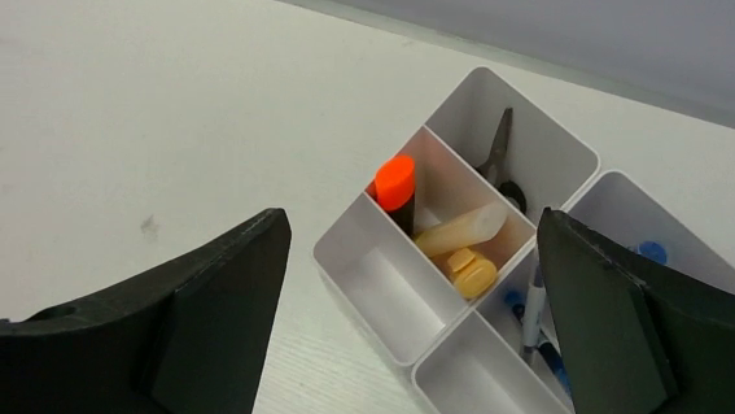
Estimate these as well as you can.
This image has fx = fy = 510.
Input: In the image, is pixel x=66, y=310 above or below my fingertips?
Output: Below
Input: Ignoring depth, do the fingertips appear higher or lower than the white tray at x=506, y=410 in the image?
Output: Higher
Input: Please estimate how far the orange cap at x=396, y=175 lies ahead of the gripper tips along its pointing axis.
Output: 10.2 centimetres
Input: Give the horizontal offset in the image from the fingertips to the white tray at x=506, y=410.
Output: Right 6.1 centimetres
